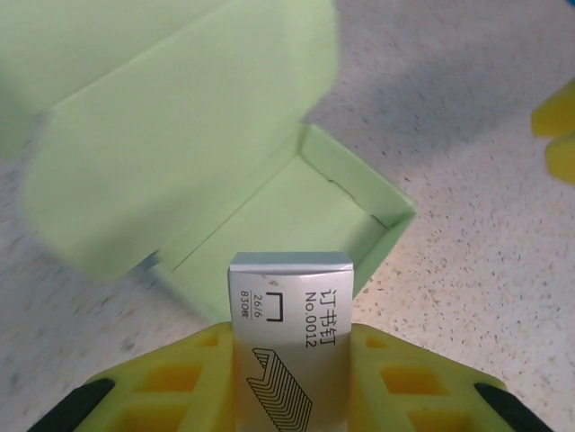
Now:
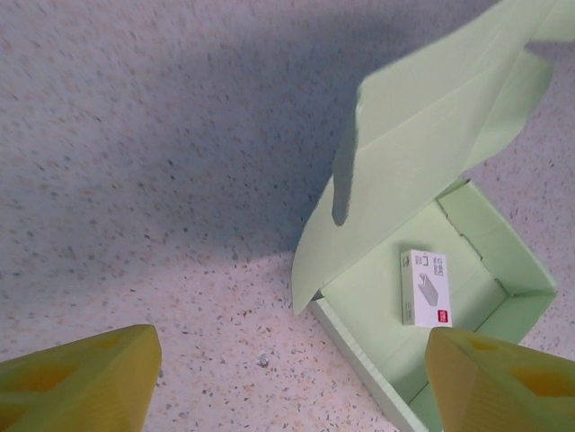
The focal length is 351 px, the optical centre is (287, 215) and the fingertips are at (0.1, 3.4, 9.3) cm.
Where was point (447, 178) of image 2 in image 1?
[287, 125]
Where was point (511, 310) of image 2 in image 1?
[385, 241]
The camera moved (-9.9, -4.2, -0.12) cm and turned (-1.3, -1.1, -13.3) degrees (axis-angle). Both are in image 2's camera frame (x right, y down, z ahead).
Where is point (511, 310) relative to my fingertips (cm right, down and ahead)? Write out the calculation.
Match in image 1: (385, 241)
Lens distortion: small
With the camera's turn undone = (385, 241) rotated by (1.3, 1.1, 13.3) degrees = (384, 256)
Parallax in x = 384 − 511 = -127 px
Pixels from centre = 384 − 287 = 97 px
Depth = (focal length × move right − pixels from centre × move ahead) / parallax = (351 × (-9.9) − 97 × (-0.12)) / (-127) = (-3474.9 − (-11.64)) / (-127) = -3463.26 / (-127) = 27.3 cm
Right of the camera ≈ 17.7 cm
Down from the camera ≈ 7.5 cm
From the fingertips = (right, down, depth) − fingertips = (17.7, 7.5, 27.3) − (0.1, 3.4, 9.3) = (17.6, 4.1, 18.0) cm
Is that point where the fingertips would close? no
